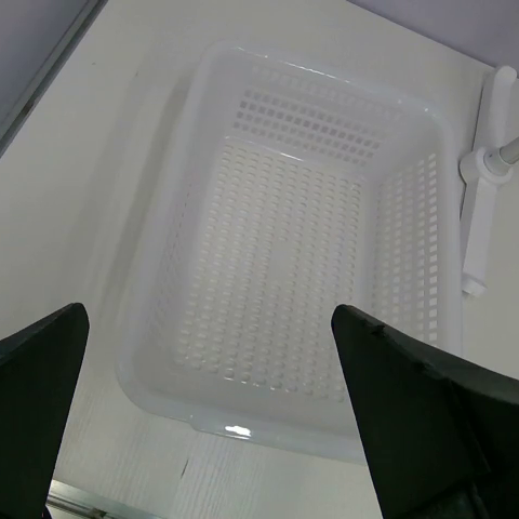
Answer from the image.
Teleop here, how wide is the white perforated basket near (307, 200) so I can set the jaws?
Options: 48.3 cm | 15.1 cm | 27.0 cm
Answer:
27.0 cm
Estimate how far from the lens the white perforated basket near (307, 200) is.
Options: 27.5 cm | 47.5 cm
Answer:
47.5 cm
